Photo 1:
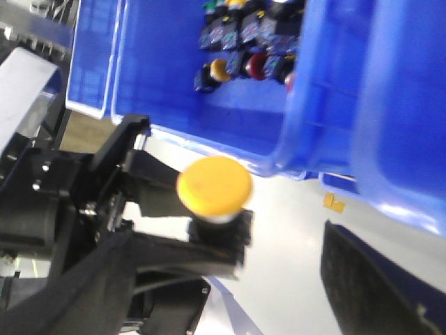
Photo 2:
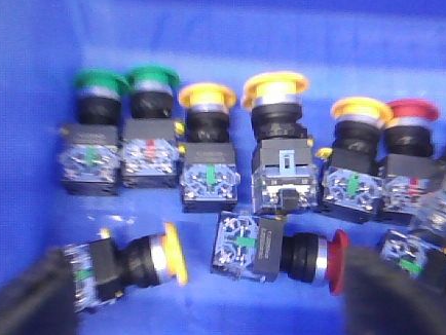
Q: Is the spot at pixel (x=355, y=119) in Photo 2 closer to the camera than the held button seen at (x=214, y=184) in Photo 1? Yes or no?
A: No
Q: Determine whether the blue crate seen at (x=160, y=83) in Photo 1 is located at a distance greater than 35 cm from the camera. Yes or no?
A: Yes
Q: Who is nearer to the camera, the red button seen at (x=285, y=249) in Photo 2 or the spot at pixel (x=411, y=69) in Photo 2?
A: The red button seen at (x=285, y=249) in Photo 2
